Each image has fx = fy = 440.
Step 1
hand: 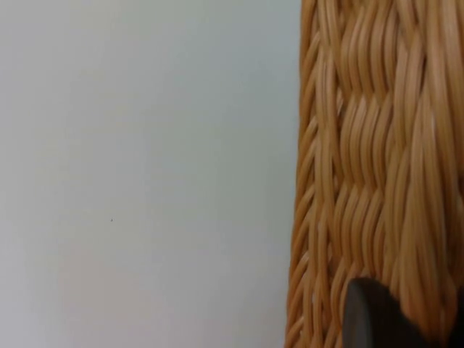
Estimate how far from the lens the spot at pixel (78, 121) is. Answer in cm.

21.8 cm

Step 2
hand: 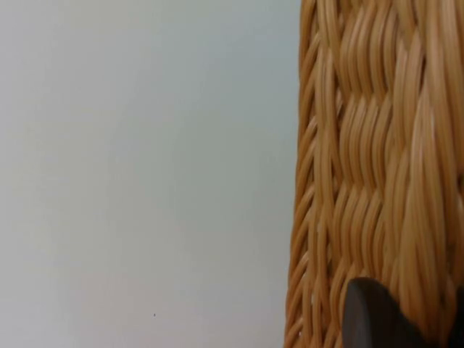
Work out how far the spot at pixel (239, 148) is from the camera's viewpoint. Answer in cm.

28.0 cm

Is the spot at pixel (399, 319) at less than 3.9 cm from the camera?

No

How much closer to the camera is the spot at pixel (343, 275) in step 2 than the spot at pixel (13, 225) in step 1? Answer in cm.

7.6 cm

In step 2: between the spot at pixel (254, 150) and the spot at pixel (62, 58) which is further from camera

The spot at pixel (254, 150)

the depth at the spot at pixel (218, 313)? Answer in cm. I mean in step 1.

25.8 cm

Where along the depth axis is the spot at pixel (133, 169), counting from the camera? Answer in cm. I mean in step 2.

24.8 cm

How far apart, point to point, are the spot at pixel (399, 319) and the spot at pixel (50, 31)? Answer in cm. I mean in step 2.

22.4 cm

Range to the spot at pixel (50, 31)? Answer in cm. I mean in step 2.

23.7 cm

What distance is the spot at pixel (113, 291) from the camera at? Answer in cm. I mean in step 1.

22.7 cm

